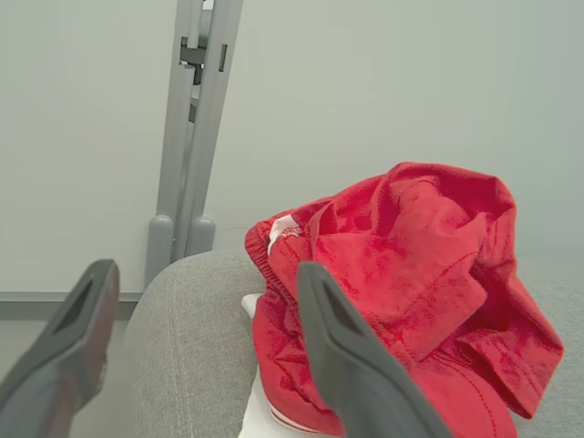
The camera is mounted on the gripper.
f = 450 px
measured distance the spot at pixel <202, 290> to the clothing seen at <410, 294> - 7 in
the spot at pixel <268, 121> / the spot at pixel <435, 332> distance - 18 in
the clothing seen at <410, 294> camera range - 9 in
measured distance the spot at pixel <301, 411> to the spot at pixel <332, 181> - 20 in
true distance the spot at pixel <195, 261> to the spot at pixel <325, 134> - 13 in
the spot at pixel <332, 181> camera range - 29 in
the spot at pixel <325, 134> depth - 27 in
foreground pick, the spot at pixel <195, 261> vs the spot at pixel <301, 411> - The spot at pixel <301, 411>
